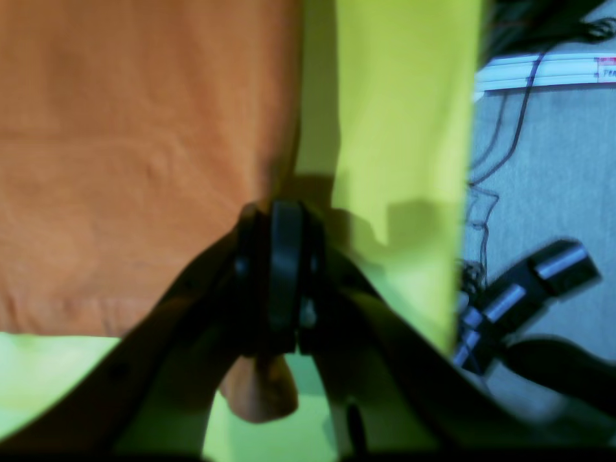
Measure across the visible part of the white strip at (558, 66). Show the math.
Actual span ≈ 6.6 cm
Edge pixels: (557, 54), (560, 85)
Span in pixels = √((560 − 557)² + (85 − 54)²) = 31 px
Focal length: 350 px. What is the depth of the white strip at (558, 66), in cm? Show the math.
Depth = focal length × actual span ÷ span in pixels = 350 × 6.6 ÷ 31 = 74.5 cm
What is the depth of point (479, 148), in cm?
78.6
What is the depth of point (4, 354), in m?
0.201
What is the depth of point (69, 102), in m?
0.177
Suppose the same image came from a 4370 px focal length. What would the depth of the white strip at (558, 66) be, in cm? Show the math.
Depth = focal length × actual span ÷ span in pixels = 4370 × 6.6 ÷ 31 = 930.4 cm
